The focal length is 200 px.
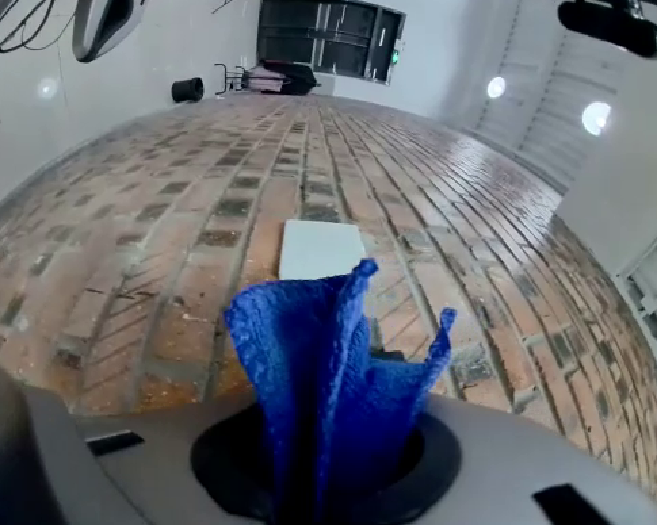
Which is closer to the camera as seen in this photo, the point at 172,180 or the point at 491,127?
the point at 172,180

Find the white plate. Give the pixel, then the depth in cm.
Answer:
[320,248], 21.4 cm

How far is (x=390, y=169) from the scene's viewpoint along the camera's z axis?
0.459 m

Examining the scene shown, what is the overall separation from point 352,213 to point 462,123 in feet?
17.640

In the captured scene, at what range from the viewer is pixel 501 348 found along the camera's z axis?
15.8 cm

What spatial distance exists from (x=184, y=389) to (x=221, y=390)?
1.07 inches

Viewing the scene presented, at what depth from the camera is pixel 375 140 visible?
0.682 metres

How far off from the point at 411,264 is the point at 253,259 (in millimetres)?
173

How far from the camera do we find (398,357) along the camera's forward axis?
13.1cm

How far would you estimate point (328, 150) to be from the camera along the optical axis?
0.497m

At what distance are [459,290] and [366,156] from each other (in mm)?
436

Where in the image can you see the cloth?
[325, 343]

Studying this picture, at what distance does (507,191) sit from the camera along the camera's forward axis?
0.595 m

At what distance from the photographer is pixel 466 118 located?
353.0 centimetres

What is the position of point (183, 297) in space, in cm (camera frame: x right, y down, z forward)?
(-12.9, 2.8, 15.9)

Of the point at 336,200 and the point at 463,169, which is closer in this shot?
the point at 336,200

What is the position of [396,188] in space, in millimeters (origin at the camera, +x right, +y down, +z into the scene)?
(131, -147, 381)

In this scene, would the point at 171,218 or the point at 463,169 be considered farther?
the point at 463,169

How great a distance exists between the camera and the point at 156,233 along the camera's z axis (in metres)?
0.213
